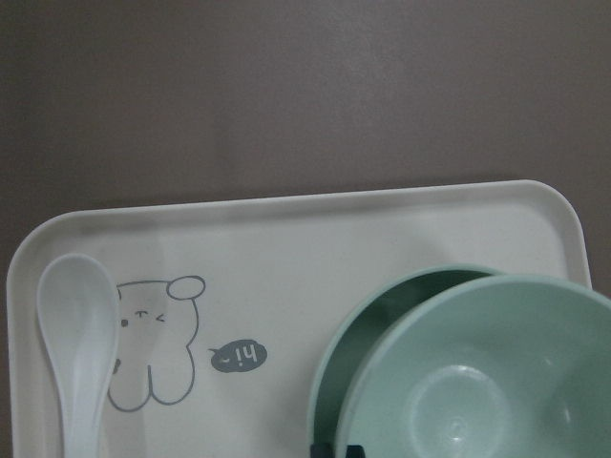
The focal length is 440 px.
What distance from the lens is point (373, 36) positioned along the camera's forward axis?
0.879ft

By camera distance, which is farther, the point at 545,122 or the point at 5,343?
the point at 545,122

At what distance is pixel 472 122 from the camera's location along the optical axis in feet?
0.89

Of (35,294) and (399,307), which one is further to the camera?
(399,307)

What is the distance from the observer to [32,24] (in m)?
0.23

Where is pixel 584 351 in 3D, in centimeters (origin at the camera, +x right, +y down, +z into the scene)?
(11.7, 5.0, 18.5)

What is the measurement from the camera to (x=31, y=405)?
20.9cm

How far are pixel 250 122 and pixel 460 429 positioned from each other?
188 mm

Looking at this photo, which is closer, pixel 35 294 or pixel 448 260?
pixel 35 294

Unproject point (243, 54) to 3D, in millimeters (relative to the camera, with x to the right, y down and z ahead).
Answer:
(-35, -101, 253)

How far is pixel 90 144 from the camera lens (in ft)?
0.76

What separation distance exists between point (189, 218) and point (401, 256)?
0.12 meters

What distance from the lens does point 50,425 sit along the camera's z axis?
0.21m

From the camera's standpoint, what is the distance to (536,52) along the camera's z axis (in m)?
0.29

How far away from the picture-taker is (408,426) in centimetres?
19.6

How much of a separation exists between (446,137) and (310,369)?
15.7 cm

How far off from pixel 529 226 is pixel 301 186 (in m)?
0.14

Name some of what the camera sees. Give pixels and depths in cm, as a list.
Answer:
- white spoon [77, 324]: 20.9 cm
